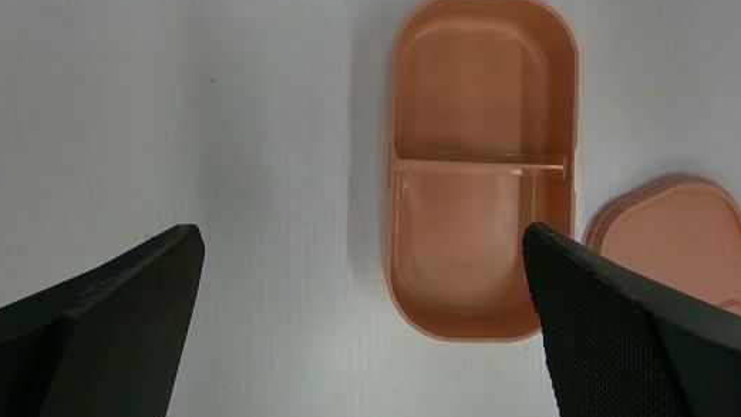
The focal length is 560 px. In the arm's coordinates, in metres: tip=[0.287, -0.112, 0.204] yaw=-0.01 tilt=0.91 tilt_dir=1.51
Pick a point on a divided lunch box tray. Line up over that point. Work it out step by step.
Divided lunch box tray: at (484, 66)
Spot straight below the gripper: (345, 210)
Gap right in the image ≈ 0.084 m
Gap up in the image ≈ 0.086 m
Image right, in the arm's axes = (cos(yaw), sin(yaw)) = (cos(-0.01), sin(-0.01)) = (1.000, -0.010)
Image up, in the arm's axes = (-sin(yaw), cos(yaw)) = (0.010, 1.000)
Move = gap right * image right + gap up * image up = 0.084 * (1.000, -0.010) + 0.086 * (0.010, 1.000) = (0.085, 0.085) m
New position = tip + move = (0.287, -0.112) + (0.085, 0.085) = (0.372, -0.027) m
Distance to move = sqrt(0.085^2 + 0.085^2) = 0.120 m
Already lined up (within 0.02 m)? 0.120 >= 0.02, so no
